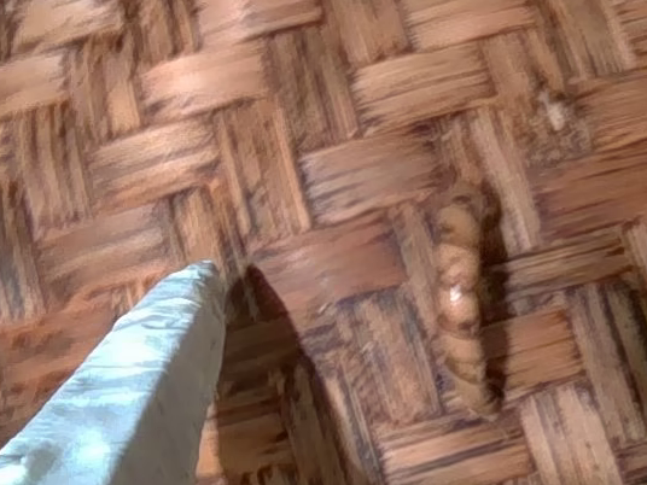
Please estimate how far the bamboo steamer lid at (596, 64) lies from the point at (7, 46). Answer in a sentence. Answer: The distance separating the bamboo steamer lid at (596, 64) and the point at (7, 46) is roughly 0.114 m.
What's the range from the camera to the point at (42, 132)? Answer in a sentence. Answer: In this image, the depth of the point at (42, 132) is roughly 0.161 m.
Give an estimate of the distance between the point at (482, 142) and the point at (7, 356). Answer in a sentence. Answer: Measured point to point, the point at (482, 142) and the point at (7, 356) are 0.096 m apart.
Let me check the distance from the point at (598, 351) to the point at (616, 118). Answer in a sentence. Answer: The straight-line distance between the point at (598, 351) and the point at (616, 118) is 0.043 m.
